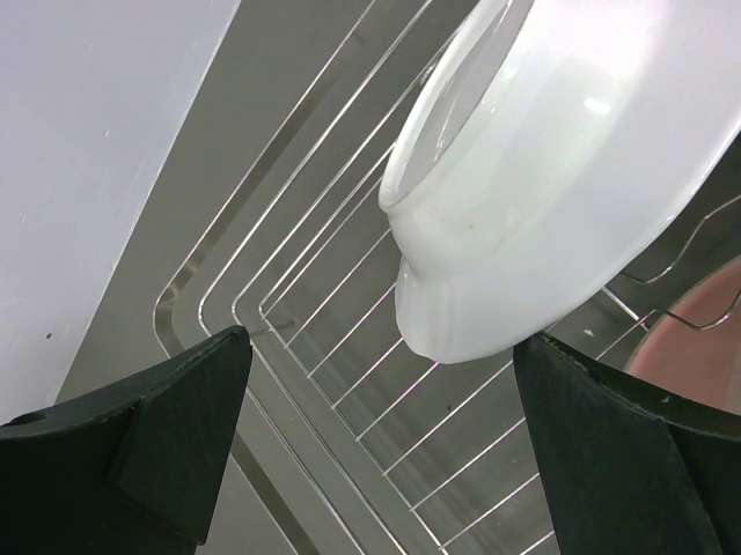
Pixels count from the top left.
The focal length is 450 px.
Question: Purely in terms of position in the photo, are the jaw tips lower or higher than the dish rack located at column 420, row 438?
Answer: In the photo, the jaw tips appear higher than the dish rack located at column 420, row 438.

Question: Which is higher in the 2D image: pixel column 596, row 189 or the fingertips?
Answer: Pixel column 596, row 189 is higher in the 2D image.

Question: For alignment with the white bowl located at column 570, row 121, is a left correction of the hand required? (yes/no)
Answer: no

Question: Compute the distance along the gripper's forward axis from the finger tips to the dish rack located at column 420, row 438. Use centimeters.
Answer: The dish rack: 4 cm.

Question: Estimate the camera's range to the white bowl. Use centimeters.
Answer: I'd say 11 cm.

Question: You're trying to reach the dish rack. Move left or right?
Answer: The dish rack? right.

